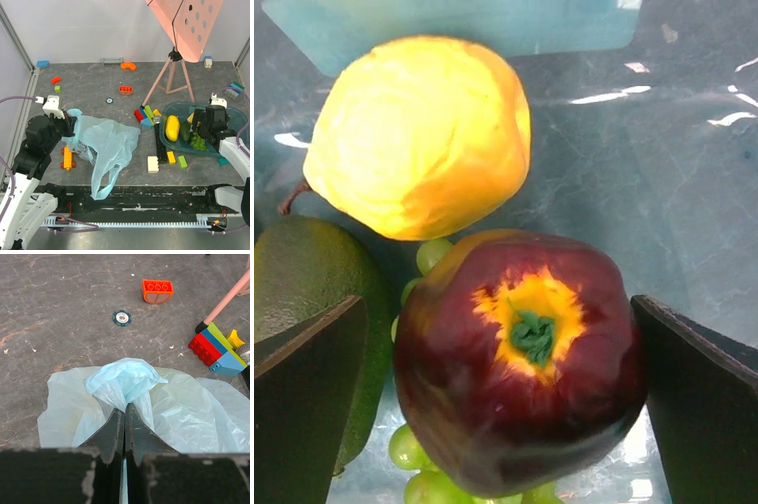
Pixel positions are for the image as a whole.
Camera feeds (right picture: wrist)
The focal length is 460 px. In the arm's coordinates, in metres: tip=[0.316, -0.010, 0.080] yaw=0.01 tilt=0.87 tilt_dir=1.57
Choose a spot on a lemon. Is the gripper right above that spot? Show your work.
Lemon: at (421, 137)
Where the gripper would land: (498, 305)
Gap right in the image ≈ -0.023 m
Gap up in the image ≈ 0.054 m
Image right, in the arm's axes = (cos(yaw), sin(yaw)) = (cos(0.01), sin(0.01)) = (1.000, 0.010)
Image up, in the arm's axes = (-sin(yaw), cos(yaw)) = (-0.010, 1.000)
Move = gap right × image right + gap up × image up = -0.023 × (1.000, 0.010) + 0.054 × (-0.010, 1.000) = (-0.024, 0.054) m
Target = tip + move = (0.316, -0.010) + (-0.024, 0.054) = (0.292, 0.044) m
Length of the move = √((-0.024)² + 0.054²) = 0.059 m
Lined up (within 0.02 m)? 0.059 ≥ 0.02, so no
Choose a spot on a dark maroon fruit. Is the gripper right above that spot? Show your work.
Dark maroon fruit: at (521, 357)
Where the gripper would land: (498, 305)
Gap right in the image ≈ 0.005 m
Gap up in the image ≈ -0.004 m
Image right, in the arm's axes = (cos(yaw), sin(yaw)) = (cos(0.01), sin(0.01)) = (1.000, 0.010)
Image up, in the arm's axes = (-sin(yaw), cos(yaw)) = (-0.010, 1.000)
Move = gap right × image right + gap up × image up = 0.005 × (1.000, 0.010) + (-0.004) × (-0.010, 1.000) = (0.005, -0.004) m
Target = tip + move = (0.316, -0.010) + (0.005, -0.004) = (0.321, -0.014) m
Length of the move = √(0.005² + (-0.004)²) = 0.006 m
Lined up (within 0.02 m)? 0.006 < 0.02, so yes
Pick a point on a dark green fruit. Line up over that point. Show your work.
Dark green fruit: at (306, 283)
Where the gripper would land: (498, 305)
Gap right in the image ≈ -0.068 m
Gap up in the image ≈ 0.007 m
Image right, in the arm's axes = (cos(yaw), sin(yaw)) = (cos(0.01), sin(0.01)) = (1.000, 0.010)
Image up, in the arm's axes = (-sin(yaw), cos(yaw)) = (-0.010, 1.000)
Move = gap right × image right + gap up × image up = -0.068 × (1.000, 0.010) + 0.007 × (-0.010, 1.000) = (-0.068, 0.006) m
Target = tip + move = (0.316, -0.010) + (-0.068, 0.006) = (0.248, -0.004) m
Length of the move = √((-0.068)² + 0.006²) = 0.068 m
Lined up already (within 0.02 m)? 0.068 ≥ 0.02, so no
